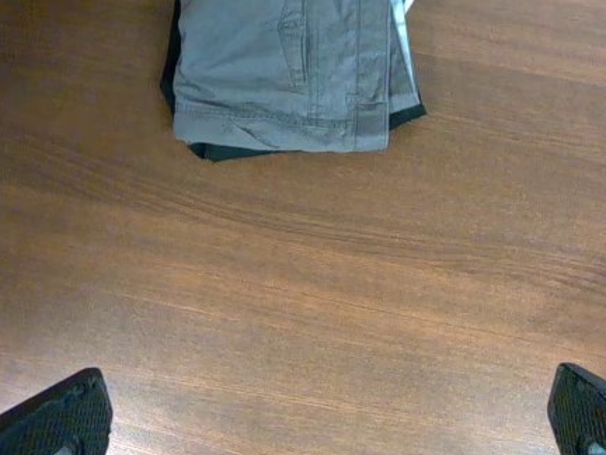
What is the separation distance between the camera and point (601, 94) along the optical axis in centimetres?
55.9

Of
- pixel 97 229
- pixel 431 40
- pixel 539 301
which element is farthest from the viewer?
pixel 431 40

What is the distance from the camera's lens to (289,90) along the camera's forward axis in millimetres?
517

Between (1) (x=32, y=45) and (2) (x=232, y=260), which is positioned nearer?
(2) (x=232, y=260)

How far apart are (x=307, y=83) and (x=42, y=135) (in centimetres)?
33.3

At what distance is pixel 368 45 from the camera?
0.519 m

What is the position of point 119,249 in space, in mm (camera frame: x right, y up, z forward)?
(-208, -25, 535)

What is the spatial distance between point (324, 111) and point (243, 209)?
0.147 meters

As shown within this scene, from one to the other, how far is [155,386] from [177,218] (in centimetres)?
18.6

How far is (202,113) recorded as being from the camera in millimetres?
516

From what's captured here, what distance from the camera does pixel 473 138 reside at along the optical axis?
551mm

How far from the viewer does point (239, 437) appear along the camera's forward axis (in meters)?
0.476

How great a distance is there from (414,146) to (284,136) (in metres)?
0.163

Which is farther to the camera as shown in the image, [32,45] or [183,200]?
[32,45]

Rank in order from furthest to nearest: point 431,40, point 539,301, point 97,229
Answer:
point 431,40 → point 97,229 → point 539,301

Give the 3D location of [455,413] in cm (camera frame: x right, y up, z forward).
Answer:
(16.2, -19.7, 47.0)

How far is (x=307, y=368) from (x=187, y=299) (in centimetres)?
15.3

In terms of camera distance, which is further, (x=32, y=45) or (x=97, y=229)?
(x=32, y=45)

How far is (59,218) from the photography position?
1.799 feet

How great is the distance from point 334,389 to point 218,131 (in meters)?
0.309

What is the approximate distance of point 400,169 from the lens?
1.789ft

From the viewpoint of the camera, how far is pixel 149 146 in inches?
22.35

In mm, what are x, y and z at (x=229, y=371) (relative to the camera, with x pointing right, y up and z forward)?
(-78, -154, 493)
